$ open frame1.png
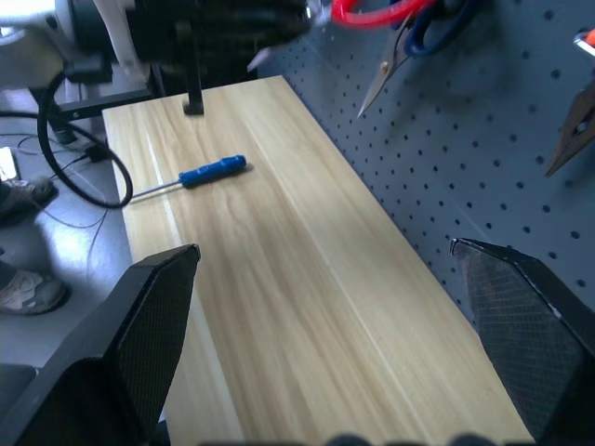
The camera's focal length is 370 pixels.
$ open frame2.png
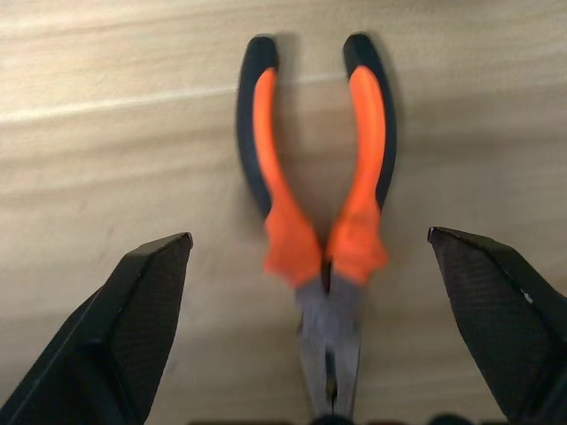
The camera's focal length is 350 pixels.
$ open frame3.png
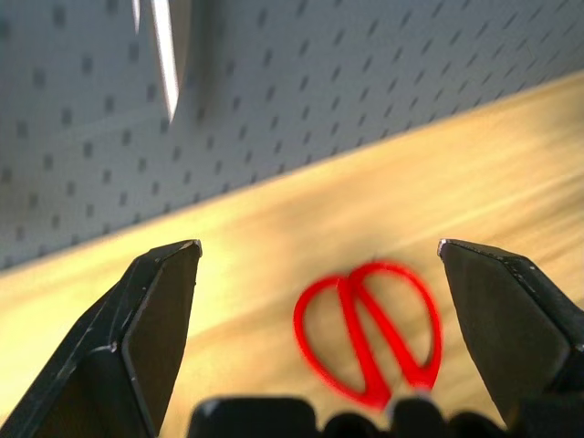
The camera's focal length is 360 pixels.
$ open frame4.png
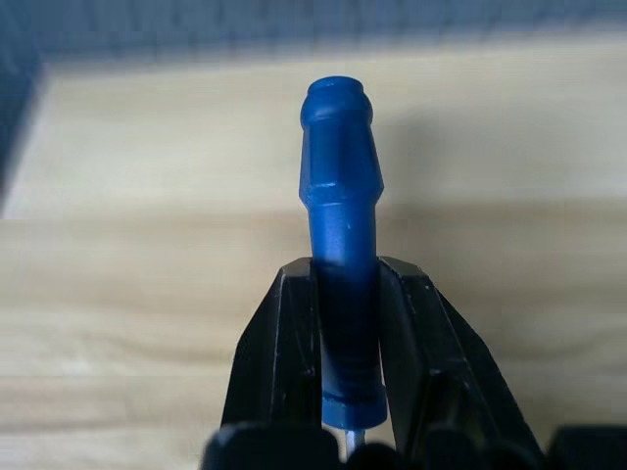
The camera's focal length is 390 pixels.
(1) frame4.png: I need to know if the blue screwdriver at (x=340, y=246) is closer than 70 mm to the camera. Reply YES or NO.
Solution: NO
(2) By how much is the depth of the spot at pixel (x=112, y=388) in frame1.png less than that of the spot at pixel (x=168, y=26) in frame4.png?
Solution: 180 mm
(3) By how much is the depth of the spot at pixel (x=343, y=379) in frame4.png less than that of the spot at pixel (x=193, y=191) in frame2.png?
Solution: 45 mm
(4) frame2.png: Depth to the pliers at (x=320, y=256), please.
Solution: About 122 mm
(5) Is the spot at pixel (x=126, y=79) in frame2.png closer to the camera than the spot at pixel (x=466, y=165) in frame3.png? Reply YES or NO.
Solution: YES
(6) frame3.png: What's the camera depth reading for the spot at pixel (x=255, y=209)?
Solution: About 293 mm
